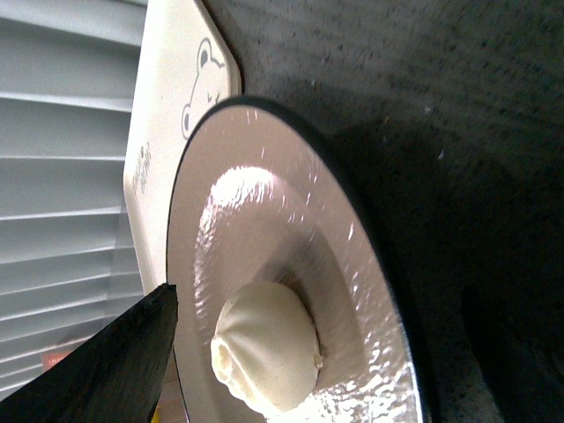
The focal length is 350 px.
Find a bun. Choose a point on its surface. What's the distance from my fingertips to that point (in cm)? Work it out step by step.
Where the fingertips would meet: at (309, 294), depth ≈ 10.0 cm
Bun: at (265, 357), depth ≈ 14.1 cm
Forward = object depth − fingertip depth = 14.1 − 10.0 = 4.1 cm
Right of the fingertips ≈ -1.4 cm
Down from the fingertips ≈ 3.5 cm
Straight-line distance = √(forward² + right² + down²) = √(4.1² + (-1.4)² + 3.5²) = 5.6 cm
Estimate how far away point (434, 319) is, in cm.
13.4
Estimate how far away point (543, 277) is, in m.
0.103
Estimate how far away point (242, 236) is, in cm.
20.7
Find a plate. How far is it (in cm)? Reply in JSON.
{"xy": [256, 212], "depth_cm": 18.8}
